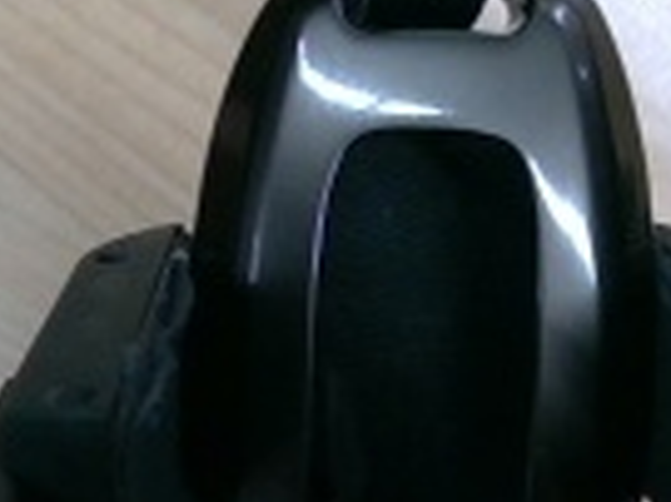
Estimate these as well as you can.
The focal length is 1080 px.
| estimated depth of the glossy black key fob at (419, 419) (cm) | 9.0 |
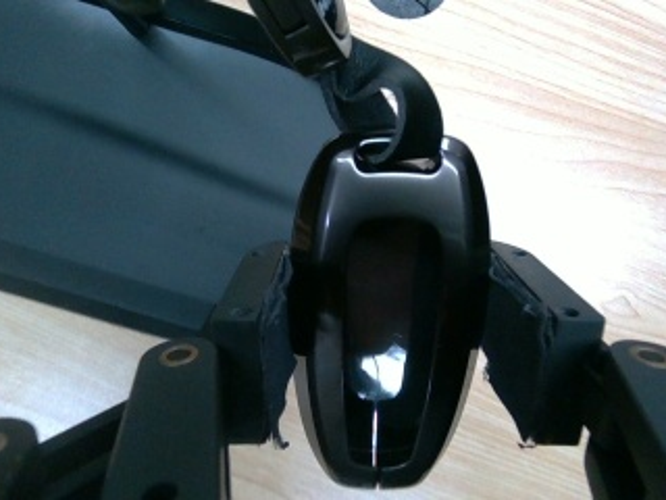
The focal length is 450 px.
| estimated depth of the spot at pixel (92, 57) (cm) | 23.5 |
